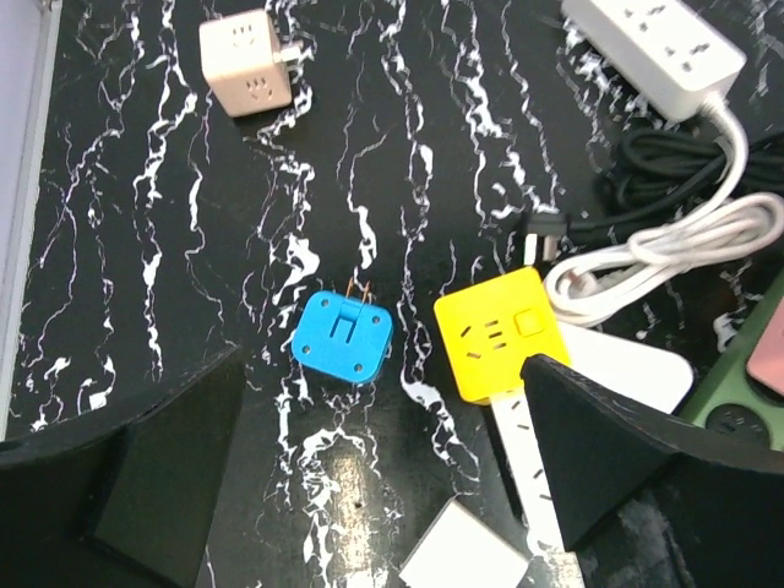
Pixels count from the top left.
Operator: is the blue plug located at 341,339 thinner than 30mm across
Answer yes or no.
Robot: No.
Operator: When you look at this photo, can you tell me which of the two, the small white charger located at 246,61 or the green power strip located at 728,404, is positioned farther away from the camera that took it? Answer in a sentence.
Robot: Of the two, the small white charger located at 246,61 and the green power strip located at 728,404, the farther is the small white charger.
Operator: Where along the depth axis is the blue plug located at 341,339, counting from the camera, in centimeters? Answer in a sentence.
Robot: The distance between the lens and the blue plug located at 341,339 is 33.5cm.
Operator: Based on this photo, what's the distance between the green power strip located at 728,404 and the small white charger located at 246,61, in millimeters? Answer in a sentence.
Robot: A straight line from the green power strip located at 728,404 to the small white charger located at 246,61 would be 412mm long.
